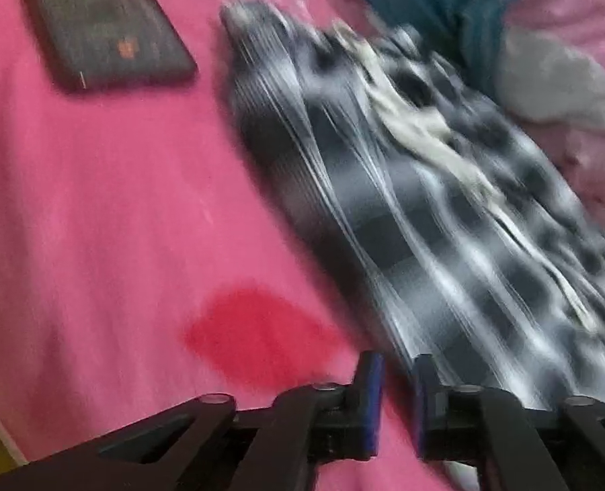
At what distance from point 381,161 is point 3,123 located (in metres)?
0.179

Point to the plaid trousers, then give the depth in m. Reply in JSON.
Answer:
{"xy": [430, 222], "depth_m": 0.259}

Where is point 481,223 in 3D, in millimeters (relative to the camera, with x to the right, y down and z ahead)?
(111, -14, 299)

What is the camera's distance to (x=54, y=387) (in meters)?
0.146

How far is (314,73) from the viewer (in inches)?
10.08

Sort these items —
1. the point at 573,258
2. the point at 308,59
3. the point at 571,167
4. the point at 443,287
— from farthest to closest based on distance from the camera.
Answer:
1. the point at 571,167
2. the point at 573,258
3. the point at 308,59
4. the point at 443,287

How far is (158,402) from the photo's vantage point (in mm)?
143

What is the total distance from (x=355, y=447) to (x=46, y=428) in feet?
0.376

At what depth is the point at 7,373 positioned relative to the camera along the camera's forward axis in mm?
155

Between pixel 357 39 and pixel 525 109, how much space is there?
10.21 inches

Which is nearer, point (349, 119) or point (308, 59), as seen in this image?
point (349, 119)

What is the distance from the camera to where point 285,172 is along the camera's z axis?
0.670 feet

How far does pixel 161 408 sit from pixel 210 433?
0.217ft

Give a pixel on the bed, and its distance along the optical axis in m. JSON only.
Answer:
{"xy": [60, 222], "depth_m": 0.157}

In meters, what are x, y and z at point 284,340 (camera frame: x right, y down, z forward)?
(-0.006, 0.032, 0.168)

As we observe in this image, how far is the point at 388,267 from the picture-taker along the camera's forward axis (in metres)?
0.204

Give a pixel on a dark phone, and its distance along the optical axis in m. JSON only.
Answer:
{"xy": [97, 7], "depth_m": 0.215}

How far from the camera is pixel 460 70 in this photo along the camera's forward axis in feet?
1.706

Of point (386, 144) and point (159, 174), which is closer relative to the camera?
point (159, 174)

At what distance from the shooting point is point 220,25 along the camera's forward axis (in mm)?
281
